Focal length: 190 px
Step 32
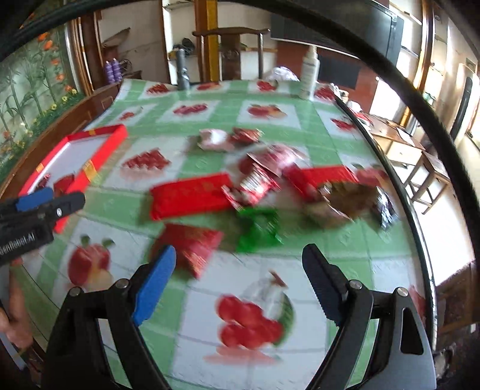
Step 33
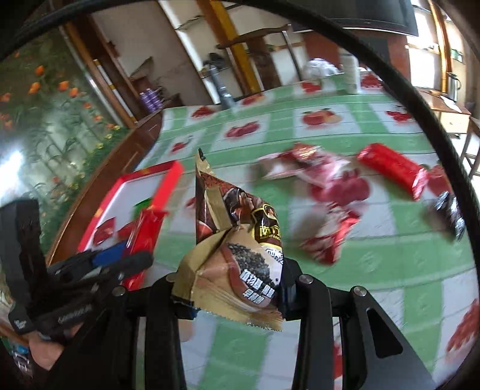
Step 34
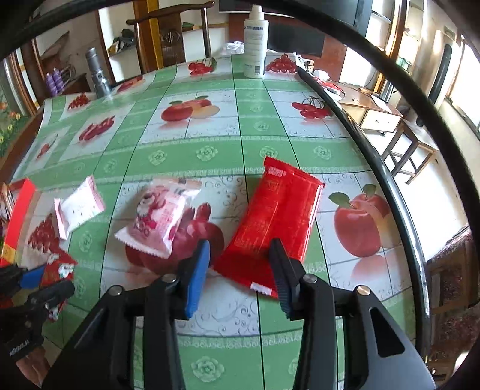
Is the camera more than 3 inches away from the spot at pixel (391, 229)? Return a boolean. true
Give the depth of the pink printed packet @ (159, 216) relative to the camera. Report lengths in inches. 5.1 inches
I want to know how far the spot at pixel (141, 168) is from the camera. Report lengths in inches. 7.3 inches
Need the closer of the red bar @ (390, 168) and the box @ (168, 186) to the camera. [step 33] the red bar
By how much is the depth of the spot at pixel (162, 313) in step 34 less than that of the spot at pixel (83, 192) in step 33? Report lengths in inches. 30.8 inches
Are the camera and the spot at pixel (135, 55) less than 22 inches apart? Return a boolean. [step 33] false
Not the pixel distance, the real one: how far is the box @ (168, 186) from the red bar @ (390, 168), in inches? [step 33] 14.9 inches
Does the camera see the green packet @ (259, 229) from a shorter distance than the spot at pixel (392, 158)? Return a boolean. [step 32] true
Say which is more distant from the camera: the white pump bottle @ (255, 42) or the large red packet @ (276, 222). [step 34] the white pump bottle
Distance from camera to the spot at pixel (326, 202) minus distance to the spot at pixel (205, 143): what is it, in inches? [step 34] -1.7 inches
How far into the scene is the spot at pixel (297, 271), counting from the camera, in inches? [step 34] 3.3 inches
